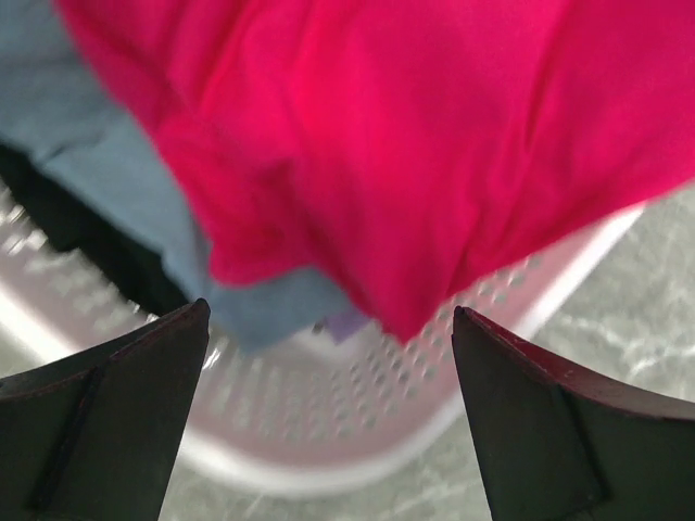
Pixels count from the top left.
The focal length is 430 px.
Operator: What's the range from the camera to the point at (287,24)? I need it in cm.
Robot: Approx. 15.3 cm.
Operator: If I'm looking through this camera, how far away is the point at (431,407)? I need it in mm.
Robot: Approx. 176 mm.
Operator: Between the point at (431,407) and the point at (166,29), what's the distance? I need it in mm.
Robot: Approx. 172 mm.
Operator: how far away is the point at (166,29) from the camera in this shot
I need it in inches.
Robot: Approx. 5.6 in.
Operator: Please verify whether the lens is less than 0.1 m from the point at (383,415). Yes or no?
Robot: No.
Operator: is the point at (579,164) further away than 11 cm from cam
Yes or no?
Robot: Yes.
